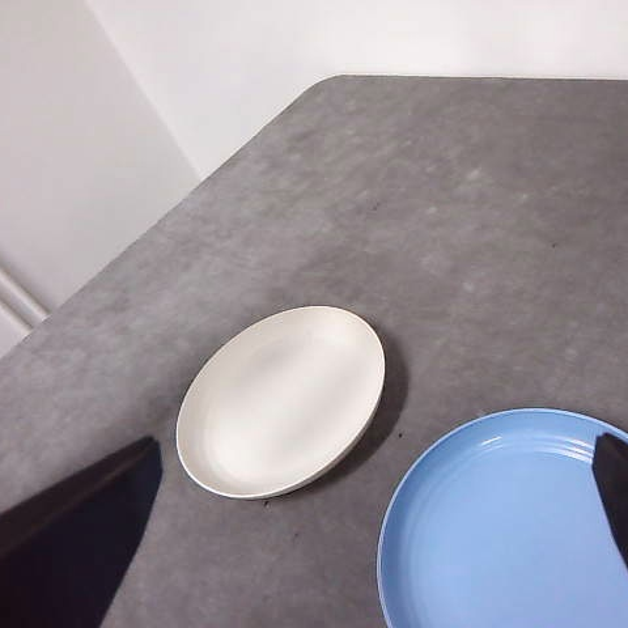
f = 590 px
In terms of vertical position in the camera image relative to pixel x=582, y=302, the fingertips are further down.
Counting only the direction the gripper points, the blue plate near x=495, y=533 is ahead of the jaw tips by 21.2 centimeters.
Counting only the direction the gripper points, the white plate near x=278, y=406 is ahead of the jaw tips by 37.0 centimeters.
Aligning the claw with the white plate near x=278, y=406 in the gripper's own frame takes 9.1 centimeters to the left and 20.5 centimeters down.
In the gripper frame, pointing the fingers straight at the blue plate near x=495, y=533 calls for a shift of 7.9 centimeters to the right and 21.0 centimeters down.
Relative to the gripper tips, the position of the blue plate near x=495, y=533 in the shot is lower.
